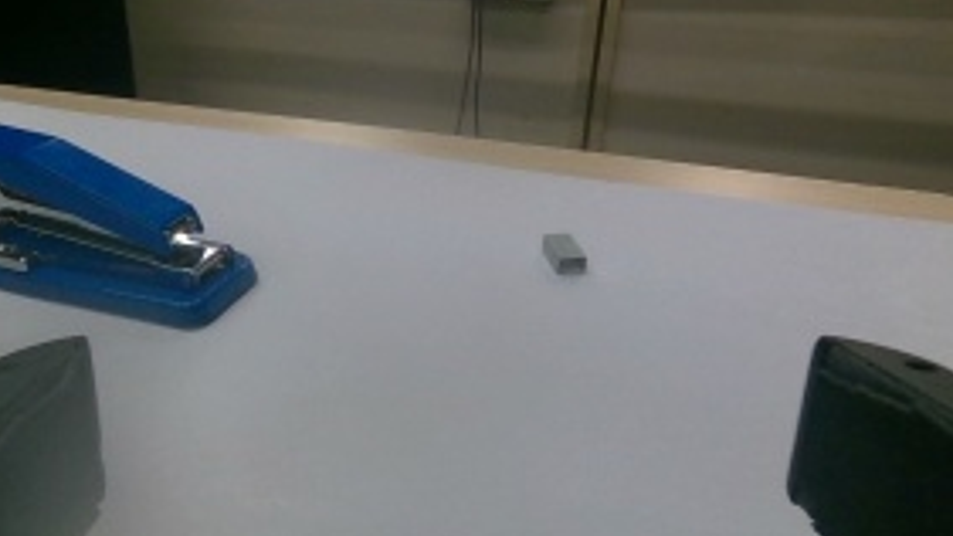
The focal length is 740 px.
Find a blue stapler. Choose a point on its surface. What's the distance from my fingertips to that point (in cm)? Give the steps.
Where the fingertips would meet: at (433, 357), depth ≈ 11.2 cm
Blue stapler: at (89, 239), depth ≈ 31.0 cm
Forward = object depth - fingertip depth = 31.0 - 11.2 = 19.8 cm
Right of the fingertips ≈ -12.9 cm
Down from the fingertips ≈ -3.8 cm
Straight-line distance = √(forward² + right² + down²) = √(19.8² + (-12.9)² + (-3.8)²) = 23.9 cm
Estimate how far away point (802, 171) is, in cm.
136.3
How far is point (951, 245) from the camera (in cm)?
33.2
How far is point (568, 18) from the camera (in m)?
1.384
